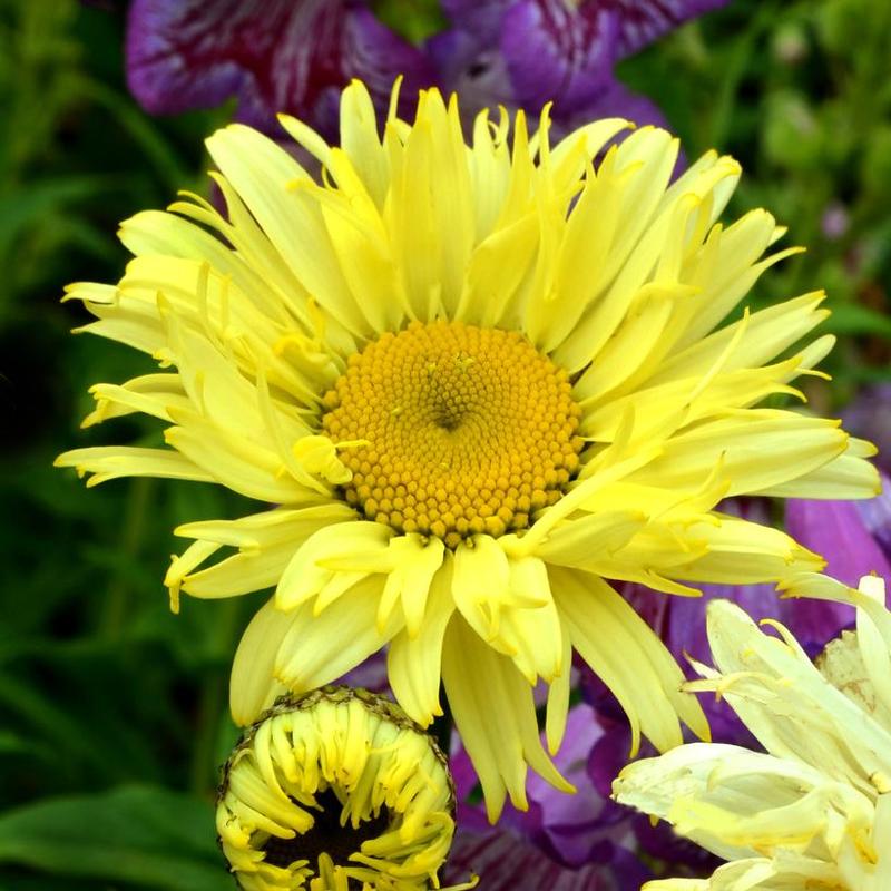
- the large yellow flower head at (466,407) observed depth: 245 millimeters
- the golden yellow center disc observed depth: 247 millimeters
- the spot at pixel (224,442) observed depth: 223 millimeters
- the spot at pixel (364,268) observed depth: 246 millimeters
